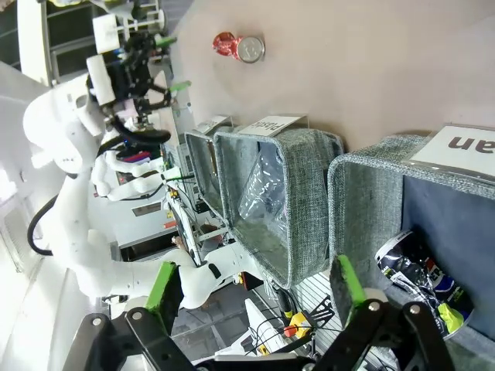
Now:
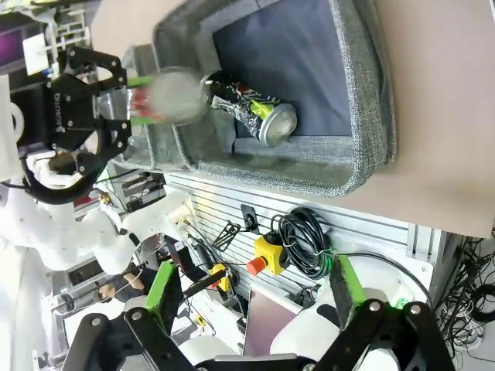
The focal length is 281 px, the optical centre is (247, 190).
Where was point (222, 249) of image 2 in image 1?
[320, 325]
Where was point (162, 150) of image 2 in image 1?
[301, 276]
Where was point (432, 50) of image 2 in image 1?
out of view
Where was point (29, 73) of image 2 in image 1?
[98, 52]
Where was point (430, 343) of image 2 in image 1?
on the gripper
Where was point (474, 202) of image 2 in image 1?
out of view
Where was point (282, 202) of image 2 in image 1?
hidden
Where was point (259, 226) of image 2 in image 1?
hidden
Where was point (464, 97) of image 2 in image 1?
out of view
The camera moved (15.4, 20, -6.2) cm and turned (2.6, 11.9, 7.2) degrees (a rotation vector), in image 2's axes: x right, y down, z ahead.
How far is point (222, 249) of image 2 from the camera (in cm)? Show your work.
In image 1: (320, 325)
Lens distortion: too large to triangulate
Depth by eye: about 71.3 cm
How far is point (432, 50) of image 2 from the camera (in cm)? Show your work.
In image 1: out of view, so can't triangulate
Depth by eye: about 17.8 cm
